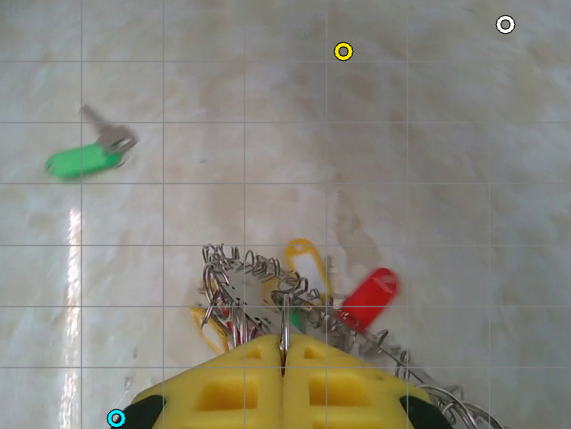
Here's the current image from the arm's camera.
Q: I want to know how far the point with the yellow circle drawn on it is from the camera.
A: Looks like 33.0 centimetres.
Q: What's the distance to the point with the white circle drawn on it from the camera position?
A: Roughly 36.6 centimetres from the viewpoint.
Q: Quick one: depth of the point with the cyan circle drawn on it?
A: It's roughly 20.8 centimetres from the lens.
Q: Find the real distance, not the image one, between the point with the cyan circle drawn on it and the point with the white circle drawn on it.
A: Roughly 46.2 centimetres.
